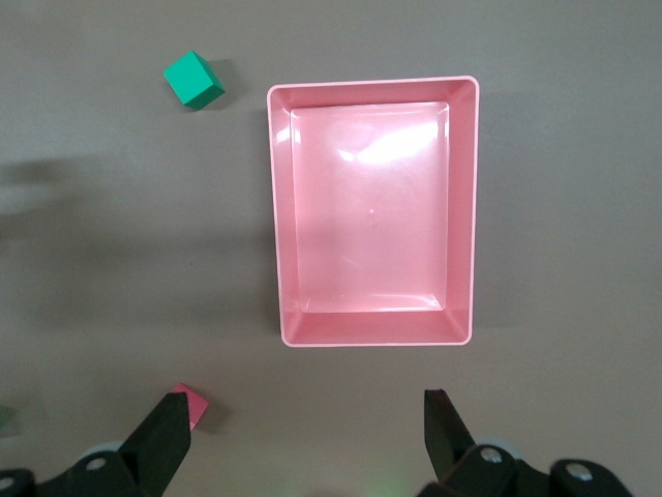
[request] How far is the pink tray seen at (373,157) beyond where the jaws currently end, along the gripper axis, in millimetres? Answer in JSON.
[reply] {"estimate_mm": 419}
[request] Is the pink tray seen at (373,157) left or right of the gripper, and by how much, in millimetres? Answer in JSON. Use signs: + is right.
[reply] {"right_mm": 72}
